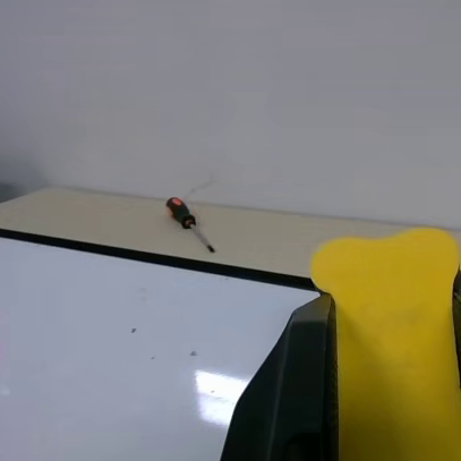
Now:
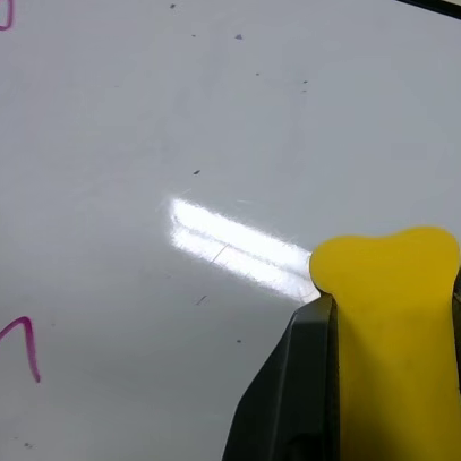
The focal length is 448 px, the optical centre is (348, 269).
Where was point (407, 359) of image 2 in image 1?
moved
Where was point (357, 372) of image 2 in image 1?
moved
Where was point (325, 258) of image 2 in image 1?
moved
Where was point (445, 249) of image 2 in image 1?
moved
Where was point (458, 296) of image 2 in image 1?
on the gripper
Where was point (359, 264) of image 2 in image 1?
moved
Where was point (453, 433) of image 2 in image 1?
moved
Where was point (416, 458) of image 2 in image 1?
moved
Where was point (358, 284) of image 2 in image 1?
moved
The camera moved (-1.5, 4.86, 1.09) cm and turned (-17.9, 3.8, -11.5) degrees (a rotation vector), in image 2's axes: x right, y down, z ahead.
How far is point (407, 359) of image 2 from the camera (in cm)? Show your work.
Match in image 1: it moved, so can't triangulate
Estimated depth ≈ 9.5 cm
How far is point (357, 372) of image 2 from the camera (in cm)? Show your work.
Match in image 1: it moved, so can't triangulate
Estimated depth ≈ 9.5 cm
